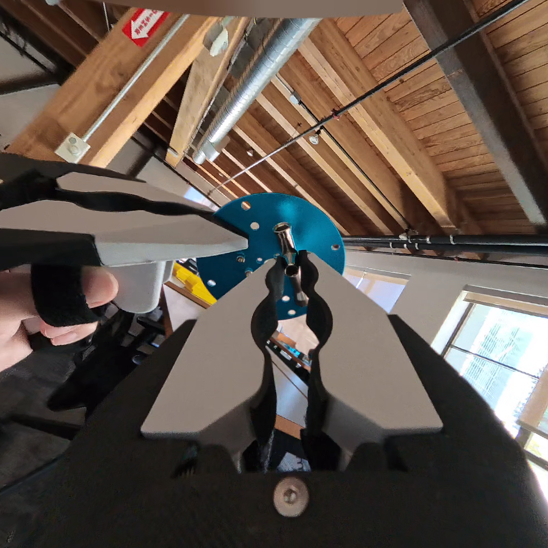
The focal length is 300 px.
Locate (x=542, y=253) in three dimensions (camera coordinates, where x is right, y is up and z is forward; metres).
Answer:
(2.715, 0.195, 2.866)

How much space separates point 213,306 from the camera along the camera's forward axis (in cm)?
10.1

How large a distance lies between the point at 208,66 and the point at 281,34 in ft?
4.032

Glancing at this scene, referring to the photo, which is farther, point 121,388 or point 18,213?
point 18,213

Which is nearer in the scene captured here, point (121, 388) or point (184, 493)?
point (184, 493)

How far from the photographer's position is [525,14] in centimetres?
190.5

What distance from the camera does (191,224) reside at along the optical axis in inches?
5.69

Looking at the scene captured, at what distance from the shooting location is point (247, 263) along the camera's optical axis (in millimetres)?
165

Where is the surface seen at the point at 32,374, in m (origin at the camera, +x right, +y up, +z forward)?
(-1.248, -0.529, 1.673)

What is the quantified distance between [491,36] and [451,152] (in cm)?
119.7

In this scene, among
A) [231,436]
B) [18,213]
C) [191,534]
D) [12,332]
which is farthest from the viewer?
[12,332]

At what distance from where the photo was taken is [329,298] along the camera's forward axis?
10.2cm

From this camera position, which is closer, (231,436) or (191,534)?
(191,534)

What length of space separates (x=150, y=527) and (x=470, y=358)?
465.6 centimetres

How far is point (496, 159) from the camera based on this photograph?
2471 millimetres

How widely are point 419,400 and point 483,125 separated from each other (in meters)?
3.009

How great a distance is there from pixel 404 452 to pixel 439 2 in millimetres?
2745

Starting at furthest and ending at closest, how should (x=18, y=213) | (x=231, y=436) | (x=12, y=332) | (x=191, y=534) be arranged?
(x=12, y=332) > (x=18, y=213) > (x=231, y=436) > (x=191, y=534)

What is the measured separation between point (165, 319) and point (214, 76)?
3.372m

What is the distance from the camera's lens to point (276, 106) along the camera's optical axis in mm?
3954

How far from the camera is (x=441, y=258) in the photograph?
4210 millimetres

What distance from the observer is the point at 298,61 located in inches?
133.75

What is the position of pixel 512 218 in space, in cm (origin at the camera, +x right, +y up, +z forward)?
(285.4, 64.9, 343.9)
